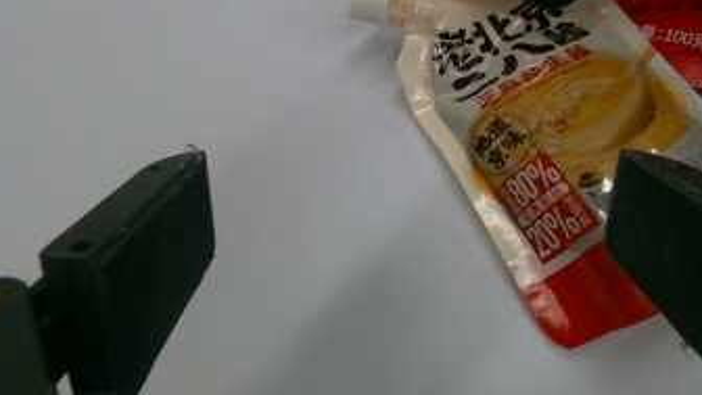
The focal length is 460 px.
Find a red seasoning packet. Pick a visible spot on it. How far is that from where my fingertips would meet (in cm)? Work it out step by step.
Where the fingertips would meet: pixel (398, 174), depth ≈ 11.4 cm
Red seasoning packet: pixel (542, 86), depth ≈ 17.2 cm
Ahead = object depth - fingertip depth = 17.2 - 11.4 = 5.8 cm
Right of the fingertips ≈ 5.9 cm
Down from the fingertips ≈ -2.9 cm
Distance = sqrt(ahead^2 + right^2 + down^2) = sqrt(5.8^2 + 5.9^2 + (-2.9)^2) = 8.8 cm
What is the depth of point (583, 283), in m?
0.13
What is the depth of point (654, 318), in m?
0.14
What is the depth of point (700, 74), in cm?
18.2
